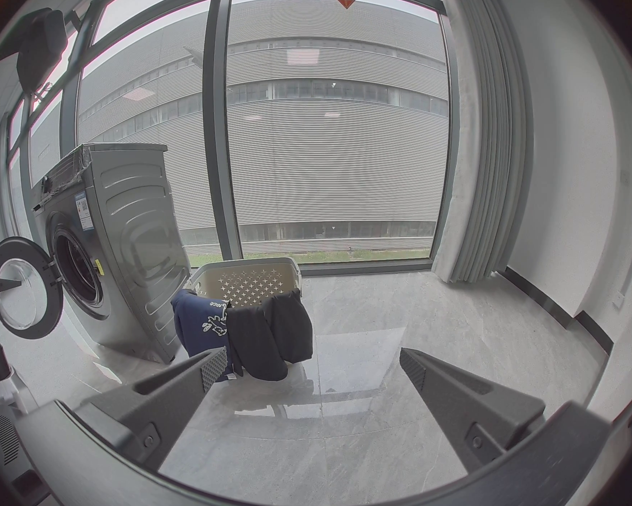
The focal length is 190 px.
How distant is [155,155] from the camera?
53.1cm

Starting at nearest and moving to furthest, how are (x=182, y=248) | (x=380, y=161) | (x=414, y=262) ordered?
1. (x=182, y=248)
2. (x=380, y=161)
3. (x=414, y=262)

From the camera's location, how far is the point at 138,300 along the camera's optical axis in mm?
469

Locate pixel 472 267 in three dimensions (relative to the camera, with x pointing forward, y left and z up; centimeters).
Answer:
(104.7, -105.1, -9.4)

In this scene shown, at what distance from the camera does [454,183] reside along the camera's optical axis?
942 mm

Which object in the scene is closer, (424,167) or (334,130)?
(334,130)

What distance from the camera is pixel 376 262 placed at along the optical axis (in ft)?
4.34

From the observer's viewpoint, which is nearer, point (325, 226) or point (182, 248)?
point (182, 248)

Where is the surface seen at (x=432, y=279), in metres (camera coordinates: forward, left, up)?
(1.186, -0.816, -0.185)

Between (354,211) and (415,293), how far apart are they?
0.64 metres

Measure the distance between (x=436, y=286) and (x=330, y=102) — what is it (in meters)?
1.30

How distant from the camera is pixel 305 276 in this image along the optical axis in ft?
4.08

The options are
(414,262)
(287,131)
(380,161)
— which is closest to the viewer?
(287,131)

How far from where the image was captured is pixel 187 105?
770 mm

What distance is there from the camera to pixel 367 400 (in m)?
0.52

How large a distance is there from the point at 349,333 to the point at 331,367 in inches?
7.80

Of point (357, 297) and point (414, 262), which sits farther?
point (414, 262)

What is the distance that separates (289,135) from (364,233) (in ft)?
2.55

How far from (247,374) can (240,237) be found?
849 millimetres

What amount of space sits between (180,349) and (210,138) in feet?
3.35

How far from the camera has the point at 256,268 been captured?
0.71m

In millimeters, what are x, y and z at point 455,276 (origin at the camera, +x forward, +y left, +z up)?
(1077, -926, -155)

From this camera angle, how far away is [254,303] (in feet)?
2.54
